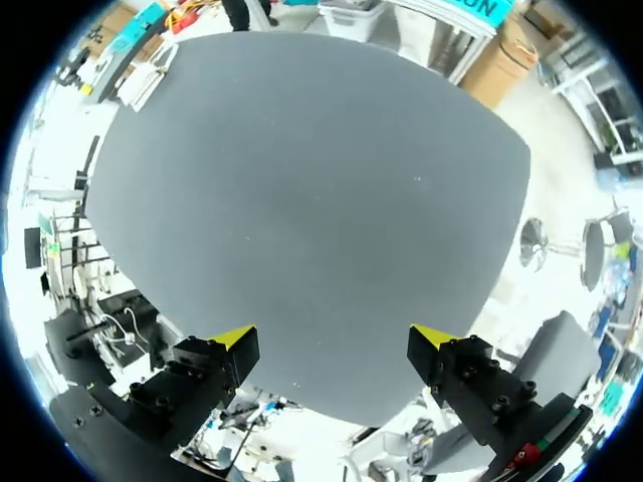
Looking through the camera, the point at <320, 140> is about 29.1 cm away.
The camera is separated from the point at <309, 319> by 31.5 cm.
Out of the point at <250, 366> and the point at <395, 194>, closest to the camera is the point at <250, 366>.
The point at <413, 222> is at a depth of 29.3 cm.
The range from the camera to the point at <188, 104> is 29.8 cm.
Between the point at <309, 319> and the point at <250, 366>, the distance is 22.2 cm.
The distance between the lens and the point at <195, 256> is 32.1 cm.
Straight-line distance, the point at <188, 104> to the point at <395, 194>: 46.5 cm.
